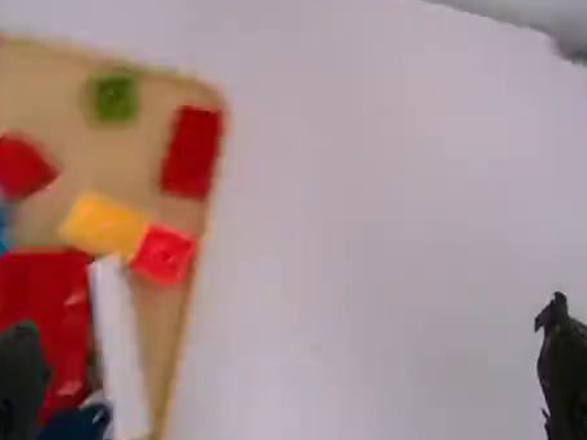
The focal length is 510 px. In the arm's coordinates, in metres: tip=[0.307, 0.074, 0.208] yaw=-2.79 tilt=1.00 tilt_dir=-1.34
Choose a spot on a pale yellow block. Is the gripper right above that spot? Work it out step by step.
Pale yellow block: at (99, 225)
Going straight down, the gripper lands at: (218, 426)
Gap right in the picture ≈ -0.083 m
Gap up in the picture ≈ 0.109 m
Picture right, in the arm's axes = (cos(yaw), sin(yaw)) = (cos(-2.79), sin(-2.79)) = (-0.939, -0.344)
Picture up, in the arm's axes = (-sin(yaw), cos(yaw)) = (0.344, -0.939)
Move = gap right * picture right + gap up * picture up = -0.083 * (-0.939, -0.344) + 0.109 * (0.344, -0.939) = (0.115, -0.074) m
Goal = tip + move = (0.307, 0.074) + (0.115, -0.074) = (0.422, 0.000) m
Distance to move = sqrt(0.115^2 + (-0.074)^2) = 0.137 m
Lined up (within 0.02 m)? 0.137 >= 0.02, so no
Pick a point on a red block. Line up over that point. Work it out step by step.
Red block: at (194, 143)
Going straight down, the gripper lands at: (218, 426)
Gap right in the picture ≈ -0.031 m
Gap up in the picture ≈ 0.177 m
Picture right, in the arm's axes = (cos(yaw), sin(yaw)) = (cos(-2.79), sin(-2.79)) = (-0.939, -0.344)
Picture up, in the arm's axes = (-sin(yaw), cos(yaw)) = (0.344, -0.939)
Move = gap right * picture right + gap up * picture up = -0.031 * (-0.939, -0.344) + 0.177 * (0.344, -0.939) = (0.090, -0.156) m
Goal = tip + move = (0.307, 0.074) + (0.090, -0.156) = (0.397, -0.082) m
Distance to move = sqrt(0.090^2 + (-0.156)^2) = 0.180 m
Lined up before moving (within 0.02 m)? 0.180 >= 0.02, so no
